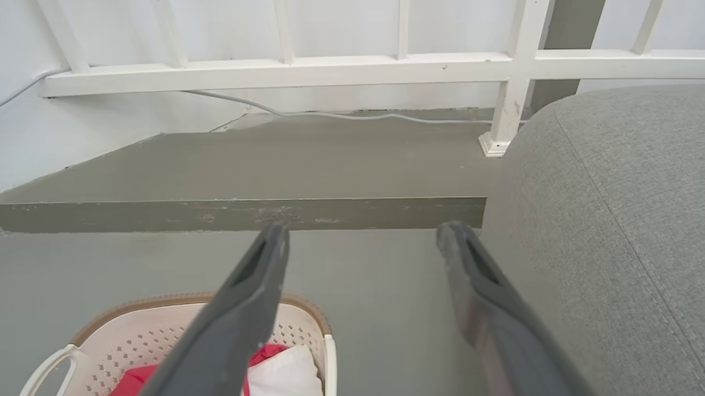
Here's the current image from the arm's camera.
### Tell me the distance from the viewpoint to the surface at column 530, row 268.
(A) 32.3 cm
(B) 6.8 cm
(C) 19.3 cm
(D) 11.5 cm
A

### Estimate the camera's range to the surface at column 140, row 320.
(A) 119.2 cm
(B) 44.0 cm
(C) 72.4 cm
B

### What's the distance to the surface at column 624, row 137 from the camera position?
(A) 19.8 cm
(B) 30.5 cm
B

### Compare the depth of the surface at column 48, row 279 and the surface at column 112, row 341. Which is farther?
(A) the surface at column 48, row 279
(B) the surface at column 112, row 341
A

